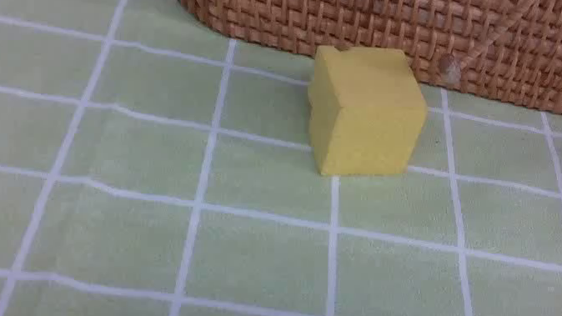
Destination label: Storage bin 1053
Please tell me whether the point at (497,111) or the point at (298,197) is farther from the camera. The point at (497,111)
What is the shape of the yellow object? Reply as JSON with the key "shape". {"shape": "cube"}
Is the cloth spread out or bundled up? The cloth is spread out.
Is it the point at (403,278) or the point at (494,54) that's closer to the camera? The point at (403,278)
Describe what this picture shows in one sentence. A yellow block sits on a green cloth with a white grid pattern, next to a brown woven basket.
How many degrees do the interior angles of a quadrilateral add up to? 360 degrees
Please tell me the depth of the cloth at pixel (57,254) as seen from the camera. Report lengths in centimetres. Approx. 23.5 centimeters
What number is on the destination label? The destination label gives the number 1053.
